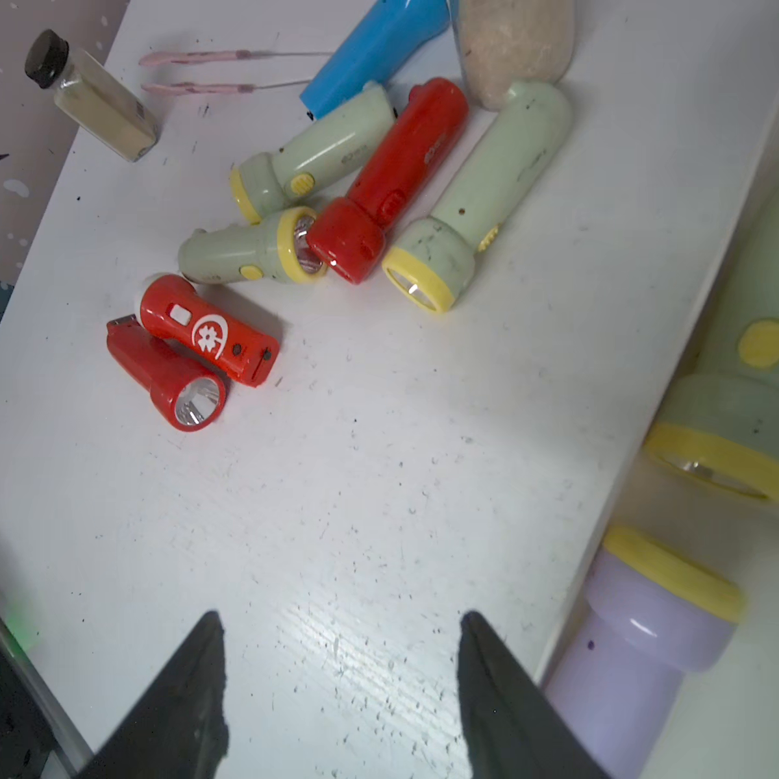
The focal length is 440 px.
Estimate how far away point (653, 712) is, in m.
0.16
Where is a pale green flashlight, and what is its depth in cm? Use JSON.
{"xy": [429, 261], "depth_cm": 22.6}
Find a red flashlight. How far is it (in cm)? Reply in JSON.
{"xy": [346, 241], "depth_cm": 25.9}
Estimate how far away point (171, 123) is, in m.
0.45
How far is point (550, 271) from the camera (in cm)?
23.9
